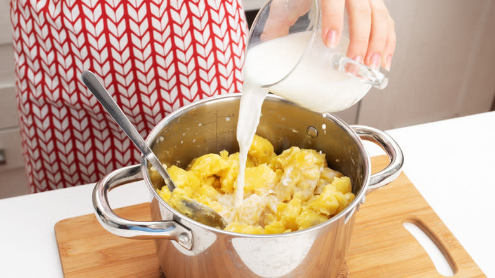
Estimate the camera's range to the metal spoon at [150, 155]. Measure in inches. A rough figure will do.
Depth: 26 inches.
